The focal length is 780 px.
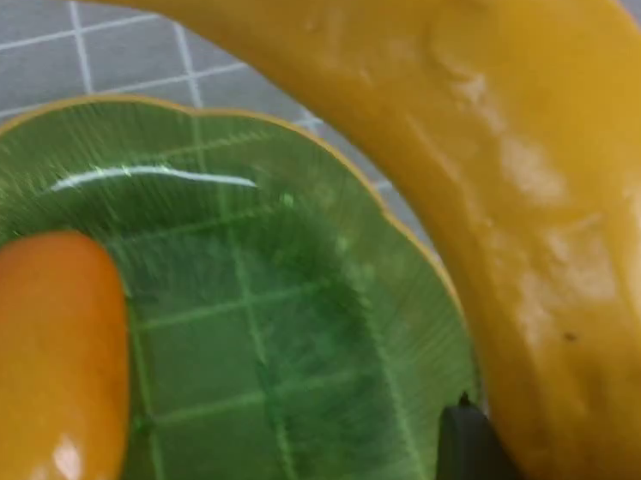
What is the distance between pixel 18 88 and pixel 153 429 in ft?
0.611

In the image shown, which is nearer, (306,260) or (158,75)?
(306,260)

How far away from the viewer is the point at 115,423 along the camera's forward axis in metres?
0.251

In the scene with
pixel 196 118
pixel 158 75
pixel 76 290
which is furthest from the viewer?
pixel 158 75

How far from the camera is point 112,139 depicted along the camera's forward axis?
12.67 inches

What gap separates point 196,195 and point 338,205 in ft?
0.212

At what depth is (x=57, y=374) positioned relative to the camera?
24.6 centimetres

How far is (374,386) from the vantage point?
11.98 inches

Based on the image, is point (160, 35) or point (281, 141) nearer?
point (281, 141)

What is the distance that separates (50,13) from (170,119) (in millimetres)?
131

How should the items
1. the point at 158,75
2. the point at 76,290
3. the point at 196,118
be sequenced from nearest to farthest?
the point at 76,290, the point at 196,118, the point at 158,75

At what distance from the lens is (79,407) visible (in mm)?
243

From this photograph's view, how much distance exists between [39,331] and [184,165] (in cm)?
10.2

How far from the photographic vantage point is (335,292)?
320 mm

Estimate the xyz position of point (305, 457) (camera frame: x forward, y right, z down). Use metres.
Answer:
(0.299, -0.006, 0.085)

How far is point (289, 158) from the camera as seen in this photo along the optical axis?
1.034ft

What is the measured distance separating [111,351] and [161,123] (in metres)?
0.101

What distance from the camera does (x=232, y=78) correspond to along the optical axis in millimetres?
383

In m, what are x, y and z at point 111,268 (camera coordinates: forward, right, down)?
(0.296, -0.081, 0.011)

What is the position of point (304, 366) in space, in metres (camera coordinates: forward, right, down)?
(0.317, -0.007, 0.052)

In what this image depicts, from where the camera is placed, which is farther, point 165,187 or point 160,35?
point 160,35

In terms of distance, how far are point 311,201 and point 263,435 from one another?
0.096 meters

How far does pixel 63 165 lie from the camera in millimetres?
325
